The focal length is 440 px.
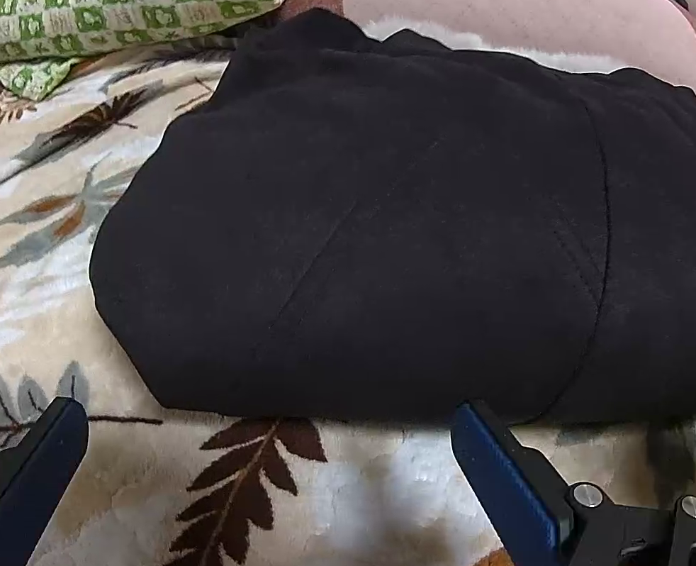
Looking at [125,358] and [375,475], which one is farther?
[125,358]

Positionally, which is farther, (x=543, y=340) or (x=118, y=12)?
(x=118, y=12)

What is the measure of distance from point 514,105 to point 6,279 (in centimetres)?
28.4

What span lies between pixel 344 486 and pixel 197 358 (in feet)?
0.240

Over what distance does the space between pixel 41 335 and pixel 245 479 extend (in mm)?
128

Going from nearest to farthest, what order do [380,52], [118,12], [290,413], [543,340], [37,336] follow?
[543,340] < [290,413] < [37,336] < [380,52] < [118,12]

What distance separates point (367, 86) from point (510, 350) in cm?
11.9

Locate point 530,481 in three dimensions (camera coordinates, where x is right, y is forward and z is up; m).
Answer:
(0.040, 0.079, -0.040)

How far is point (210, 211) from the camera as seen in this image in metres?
0.145

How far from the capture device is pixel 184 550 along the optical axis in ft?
0.400

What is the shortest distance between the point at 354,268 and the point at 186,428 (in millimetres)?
97

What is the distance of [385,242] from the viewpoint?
131 millimetres

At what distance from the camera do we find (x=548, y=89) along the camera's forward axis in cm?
15.8

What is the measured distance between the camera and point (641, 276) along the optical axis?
0.122 metres

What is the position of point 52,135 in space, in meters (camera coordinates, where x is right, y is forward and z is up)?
(-0.285, 0.338, 0.148)

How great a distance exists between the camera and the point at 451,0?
0.473m

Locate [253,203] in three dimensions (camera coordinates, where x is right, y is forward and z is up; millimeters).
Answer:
(-32, 144, 27)

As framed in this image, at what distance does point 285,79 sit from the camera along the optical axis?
0.210 metres

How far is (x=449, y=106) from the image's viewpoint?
0.500 ft

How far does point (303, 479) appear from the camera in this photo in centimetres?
15.1

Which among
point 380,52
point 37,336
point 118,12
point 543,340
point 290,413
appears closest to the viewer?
point 543,340

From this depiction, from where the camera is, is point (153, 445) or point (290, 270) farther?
point (153, 445)

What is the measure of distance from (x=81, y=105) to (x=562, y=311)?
20.07 inches
